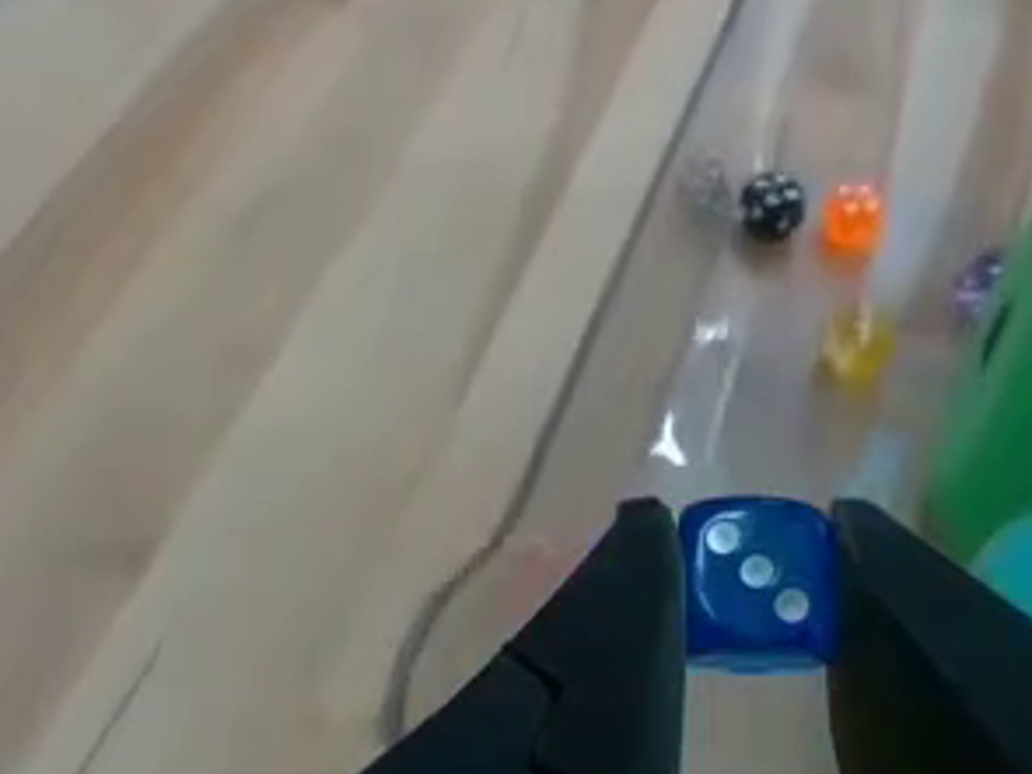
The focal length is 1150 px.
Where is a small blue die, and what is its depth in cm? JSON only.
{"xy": [753, 537], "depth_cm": 9.7}
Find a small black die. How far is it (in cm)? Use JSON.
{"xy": [767, 194], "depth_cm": 32.2}
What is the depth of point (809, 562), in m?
0.10
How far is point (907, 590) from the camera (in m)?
0.09
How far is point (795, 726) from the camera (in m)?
0.24
